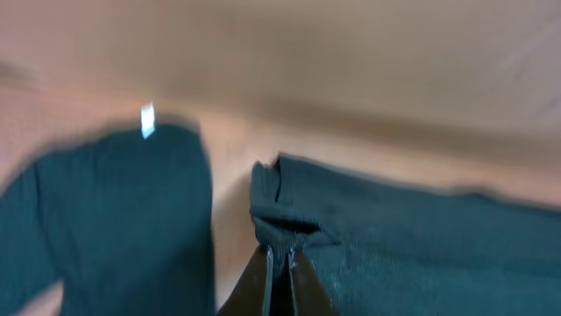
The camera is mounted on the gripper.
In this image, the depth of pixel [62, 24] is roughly 14.2 inches.
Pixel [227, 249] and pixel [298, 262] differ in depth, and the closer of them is pixel [298, 262].
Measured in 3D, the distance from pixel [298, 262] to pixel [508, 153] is 25.0 inches.
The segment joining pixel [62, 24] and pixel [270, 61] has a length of 10.6 inches.
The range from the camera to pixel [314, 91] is 17.0 inches.
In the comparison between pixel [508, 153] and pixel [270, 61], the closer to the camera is pixel [270, 61].
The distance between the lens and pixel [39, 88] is 20.4 inches.
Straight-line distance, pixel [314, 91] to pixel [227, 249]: 11.2 inches.
